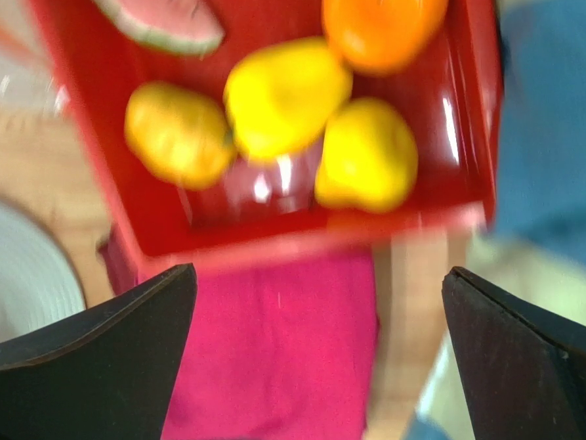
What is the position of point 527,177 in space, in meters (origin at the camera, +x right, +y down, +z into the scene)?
(0.128, -0.023, 0.224)

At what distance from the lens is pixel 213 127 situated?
339mm

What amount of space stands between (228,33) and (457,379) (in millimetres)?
346

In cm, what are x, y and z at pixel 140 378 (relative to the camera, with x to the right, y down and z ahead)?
(-3.9, 4.0, 10.9)

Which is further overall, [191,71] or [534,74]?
[191,71]

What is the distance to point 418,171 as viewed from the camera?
33.2cm

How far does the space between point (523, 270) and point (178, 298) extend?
0.210m

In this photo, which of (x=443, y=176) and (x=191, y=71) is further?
(x=191, y=71)

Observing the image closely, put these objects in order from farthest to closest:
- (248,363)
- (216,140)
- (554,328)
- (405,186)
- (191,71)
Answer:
(248,363) > (191,71) > (216,140) > (405,186) > (554,328)

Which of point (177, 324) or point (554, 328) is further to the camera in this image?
point (177, 324)

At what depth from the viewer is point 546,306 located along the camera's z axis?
0.774 ft

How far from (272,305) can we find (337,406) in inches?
4.53

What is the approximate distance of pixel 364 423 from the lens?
0.405 meters

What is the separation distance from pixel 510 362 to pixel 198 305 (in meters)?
0.357

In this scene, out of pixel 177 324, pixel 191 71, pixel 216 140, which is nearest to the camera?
pixel 177 324

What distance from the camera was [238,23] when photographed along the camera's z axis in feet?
1.158

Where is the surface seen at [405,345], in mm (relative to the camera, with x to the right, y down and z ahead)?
(108, 121, 398)

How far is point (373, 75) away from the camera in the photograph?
0.333 m

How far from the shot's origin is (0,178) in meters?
0.478

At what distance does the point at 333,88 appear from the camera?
0.992 feet

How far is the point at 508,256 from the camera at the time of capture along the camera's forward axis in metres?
0.261

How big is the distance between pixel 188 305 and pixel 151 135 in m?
0.228

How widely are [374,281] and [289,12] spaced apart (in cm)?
23.1
